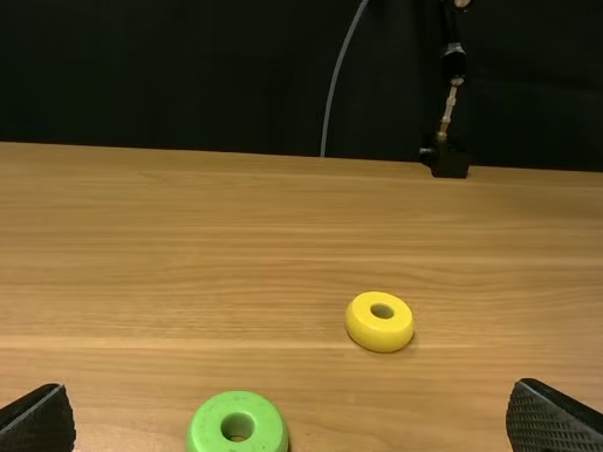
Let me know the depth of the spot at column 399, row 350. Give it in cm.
32.0cm
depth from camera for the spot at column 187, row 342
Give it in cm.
30.5cm
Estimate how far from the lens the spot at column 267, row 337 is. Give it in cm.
31.8cm
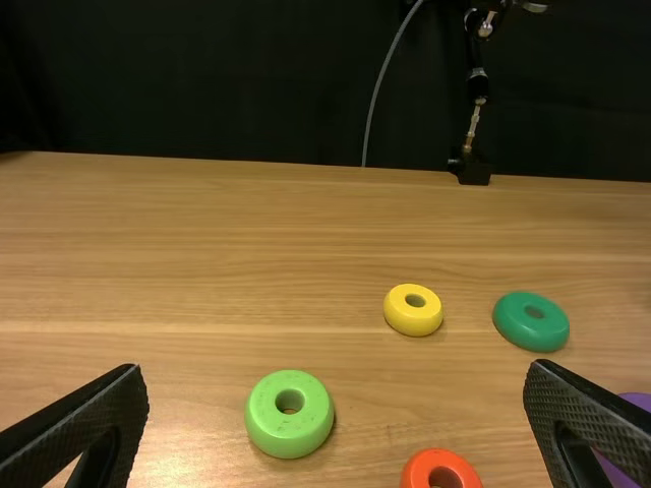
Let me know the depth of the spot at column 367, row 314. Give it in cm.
33.5cm
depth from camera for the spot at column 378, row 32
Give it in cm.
59.4cm
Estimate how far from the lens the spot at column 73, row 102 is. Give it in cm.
62.2cm
